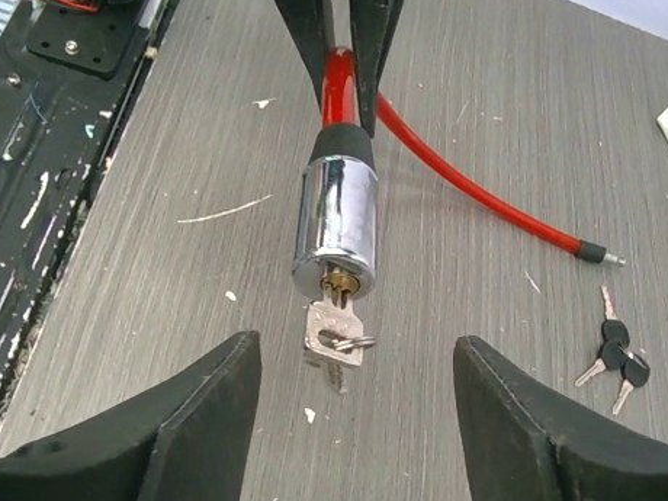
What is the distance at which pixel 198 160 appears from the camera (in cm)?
48.2

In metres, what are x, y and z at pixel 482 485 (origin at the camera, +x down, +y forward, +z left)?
(0.048, 0.112, -0.030)

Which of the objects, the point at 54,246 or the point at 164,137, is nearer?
the point at 54,246

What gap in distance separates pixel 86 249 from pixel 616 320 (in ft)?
1.500

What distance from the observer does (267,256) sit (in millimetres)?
457

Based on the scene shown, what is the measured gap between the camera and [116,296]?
413 millimetres

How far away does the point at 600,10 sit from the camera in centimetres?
79.4

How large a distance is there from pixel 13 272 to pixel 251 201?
180 mm

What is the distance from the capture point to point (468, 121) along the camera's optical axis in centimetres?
58.4

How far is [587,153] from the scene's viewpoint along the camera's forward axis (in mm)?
610

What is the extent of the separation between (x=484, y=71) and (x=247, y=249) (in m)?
0.346

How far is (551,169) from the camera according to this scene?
0.584 meters

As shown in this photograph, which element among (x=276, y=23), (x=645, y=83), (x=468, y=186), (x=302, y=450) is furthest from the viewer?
(x=645, y=83)

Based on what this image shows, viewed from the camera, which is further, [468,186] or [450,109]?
[450,109]

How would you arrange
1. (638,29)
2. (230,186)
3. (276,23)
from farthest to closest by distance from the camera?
(638,29), (276,23), (230,186)

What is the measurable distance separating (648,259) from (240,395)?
556 mm

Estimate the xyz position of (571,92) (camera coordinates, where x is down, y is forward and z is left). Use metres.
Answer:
(-0.182, 0.649, -0.274)

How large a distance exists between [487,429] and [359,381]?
1.078ft

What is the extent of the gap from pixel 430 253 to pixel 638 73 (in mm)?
424

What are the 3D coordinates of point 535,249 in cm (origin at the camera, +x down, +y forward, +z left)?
(-0.1, 53.2, -19.1)

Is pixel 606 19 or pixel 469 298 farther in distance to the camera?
pixel 606 19

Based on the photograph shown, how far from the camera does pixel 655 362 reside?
50.8cm

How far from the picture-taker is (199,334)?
415 millimetres
